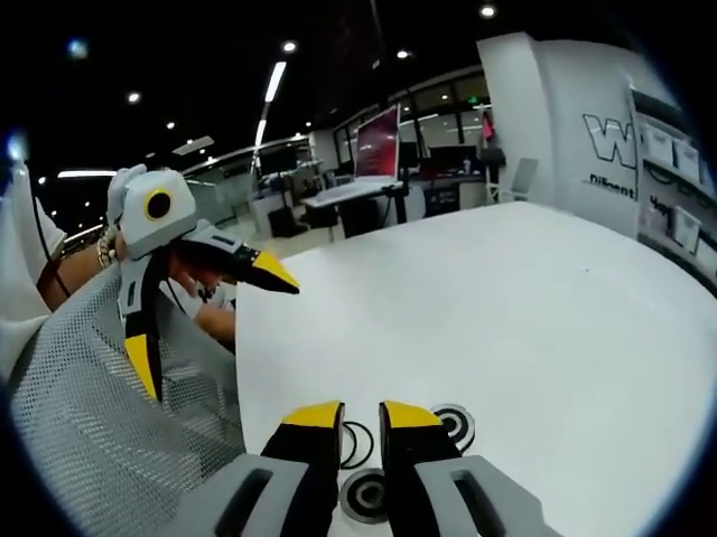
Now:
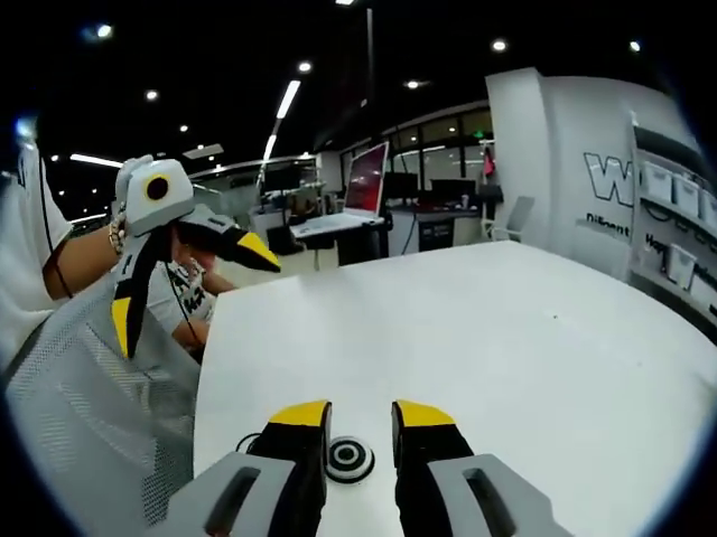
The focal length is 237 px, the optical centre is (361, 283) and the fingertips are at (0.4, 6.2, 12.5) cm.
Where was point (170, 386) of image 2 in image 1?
[201, 380]
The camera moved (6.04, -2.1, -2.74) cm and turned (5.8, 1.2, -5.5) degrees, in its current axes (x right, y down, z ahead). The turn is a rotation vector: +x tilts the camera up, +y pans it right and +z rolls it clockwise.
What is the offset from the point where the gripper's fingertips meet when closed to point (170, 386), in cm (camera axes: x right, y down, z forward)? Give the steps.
Same point in image 1: (201, 380)
Lens distortion: too large to triangulate
Depth by eye ≈ 20.4 cm
Right of the camera ≈ -23.8 cm
Down from the camera ≈ 12.9 cm
Offset = (right, down, depth) - fingertips = (-23.8, 12.9, 20.4) - (0.4, 6.2, 12.5) = (-24.2, 6.7, 7.9) cm
Would the fingertips close on that exact spot? no
